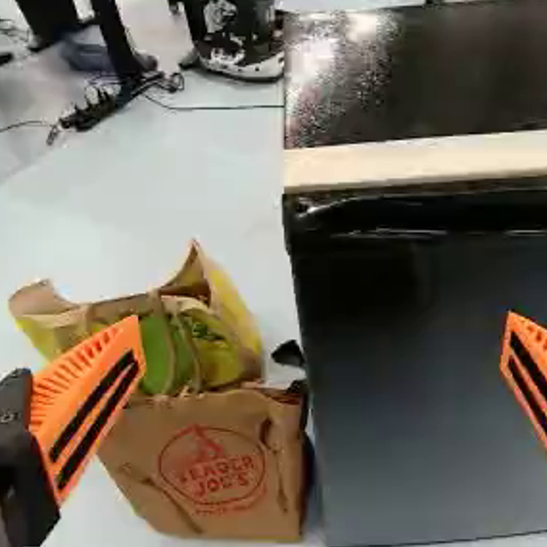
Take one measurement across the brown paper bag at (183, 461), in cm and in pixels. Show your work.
Real size ≈ 33.0 cm
Edge pixels: (102, 461), (304, 461)
Size in the image = 304 − 102 = 202 px
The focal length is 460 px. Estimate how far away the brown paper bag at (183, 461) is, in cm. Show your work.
Depth = focal length × real size / size in the image = 460 × 33.0 / 202 = 75.1 cm
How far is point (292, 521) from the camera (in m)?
0.80
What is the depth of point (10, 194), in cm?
166.9
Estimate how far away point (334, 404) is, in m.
0.46
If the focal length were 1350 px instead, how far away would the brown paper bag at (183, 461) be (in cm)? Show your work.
Depth = focal length × real size / size in the image = 1350 × 33.0 / 202 = 220.5 cm
